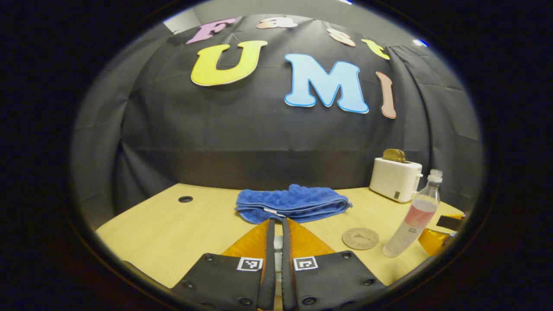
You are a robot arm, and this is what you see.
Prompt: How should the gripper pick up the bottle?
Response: Close the fingers gently around the middle of its body and keep it upright while lifting.

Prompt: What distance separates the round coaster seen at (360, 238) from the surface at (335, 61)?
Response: My estimate is 72.7 centimeters.

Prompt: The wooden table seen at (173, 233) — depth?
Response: About 20.5 centimeters.

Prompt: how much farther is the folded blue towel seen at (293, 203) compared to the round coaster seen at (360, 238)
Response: 16.2 centimeters more distance.

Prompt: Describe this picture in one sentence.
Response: A gripper reaches over a light wooden table holding a blue towel, a white toaster, a round coaster and a clear bottle, with colourful letters on a dark curtain behind.

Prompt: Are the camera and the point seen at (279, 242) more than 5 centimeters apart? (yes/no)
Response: yes

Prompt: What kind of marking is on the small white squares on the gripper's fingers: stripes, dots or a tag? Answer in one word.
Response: Tag

